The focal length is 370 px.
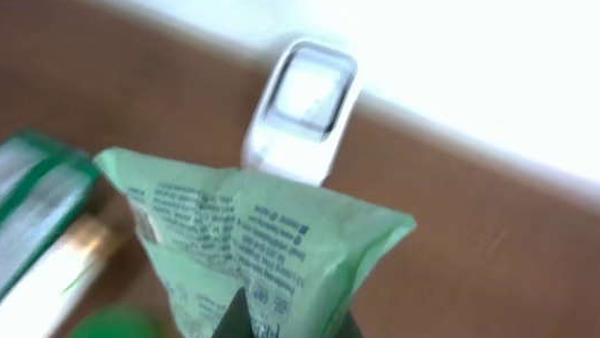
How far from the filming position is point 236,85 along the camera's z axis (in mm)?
476

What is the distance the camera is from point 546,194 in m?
0.435

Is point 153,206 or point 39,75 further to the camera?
point 39,75

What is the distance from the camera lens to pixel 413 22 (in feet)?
1.186

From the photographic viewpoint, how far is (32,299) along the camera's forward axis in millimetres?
317

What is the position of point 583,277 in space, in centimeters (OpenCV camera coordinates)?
(29.6, 11.3, 39.5)

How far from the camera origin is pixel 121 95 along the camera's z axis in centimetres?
46.0

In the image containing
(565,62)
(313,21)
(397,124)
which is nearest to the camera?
(565,62)

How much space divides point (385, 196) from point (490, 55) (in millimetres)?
174

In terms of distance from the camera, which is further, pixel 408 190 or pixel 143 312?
pixel 408 190

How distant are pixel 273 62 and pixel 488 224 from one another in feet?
1.075

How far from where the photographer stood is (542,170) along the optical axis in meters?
0.446

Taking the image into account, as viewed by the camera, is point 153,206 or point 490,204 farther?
point 490,204

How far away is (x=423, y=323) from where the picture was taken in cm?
36.4

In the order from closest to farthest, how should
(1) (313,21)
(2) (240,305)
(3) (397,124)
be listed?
1. (2) (240,305)
2. (1) (313,21)
3. (3) (397,124)

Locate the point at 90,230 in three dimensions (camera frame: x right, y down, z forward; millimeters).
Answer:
(-199, 58, 338)

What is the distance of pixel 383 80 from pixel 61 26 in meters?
0.451

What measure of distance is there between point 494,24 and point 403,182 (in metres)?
0.181

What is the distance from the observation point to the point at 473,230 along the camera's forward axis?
410 mm

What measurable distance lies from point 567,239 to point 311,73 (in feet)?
1.086

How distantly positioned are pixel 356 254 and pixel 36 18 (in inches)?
24.76

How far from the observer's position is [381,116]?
1.536 feet

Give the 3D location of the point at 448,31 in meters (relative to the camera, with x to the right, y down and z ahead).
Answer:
(0.139, -0.129, 0.354)
